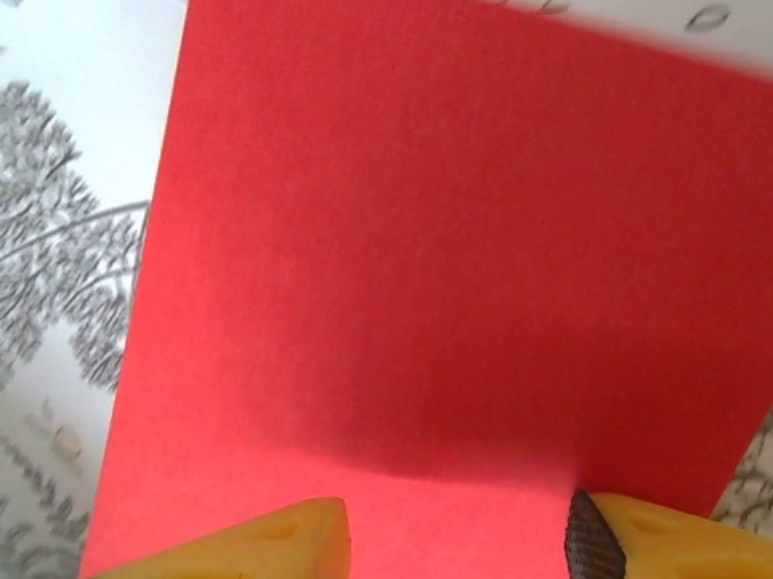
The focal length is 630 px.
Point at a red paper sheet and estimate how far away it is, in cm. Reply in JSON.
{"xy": [486, 259], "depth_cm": 8.6}
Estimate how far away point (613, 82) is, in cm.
7.6
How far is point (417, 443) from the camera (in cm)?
9.8
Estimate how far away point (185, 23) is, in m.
0.095
